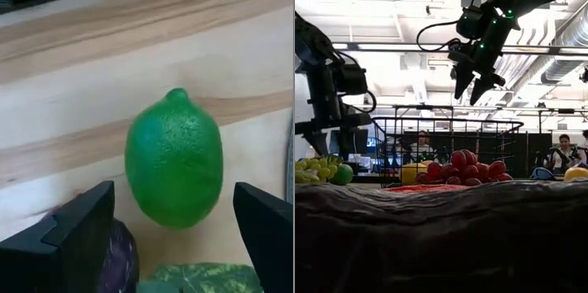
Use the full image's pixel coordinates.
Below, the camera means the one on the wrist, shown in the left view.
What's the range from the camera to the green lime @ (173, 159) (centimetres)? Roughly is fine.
Looks like 12 centimetres.
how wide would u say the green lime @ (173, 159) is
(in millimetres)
About 52 millimetres, judging by the image.
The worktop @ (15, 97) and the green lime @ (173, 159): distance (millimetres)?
Just about 102 millimetres.
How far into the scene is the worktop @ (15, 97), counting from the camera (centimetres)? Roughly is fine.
Around 15 centimetres.
